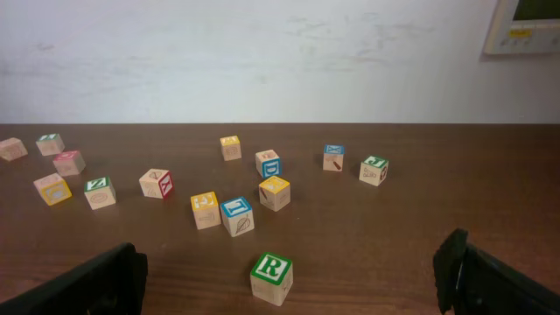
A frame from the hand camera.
(1) In the left-right direction, how far is the green-topped cube at [273, 269] from the fingers? Reply in plain English.
Solution: For the green-topped cube at [273, 269]: 0.4 cm left.
(2) camera to the green-topped cube at [273, 269] distance pls
Reply in plain English.
Solution: 25.7 cm or so.
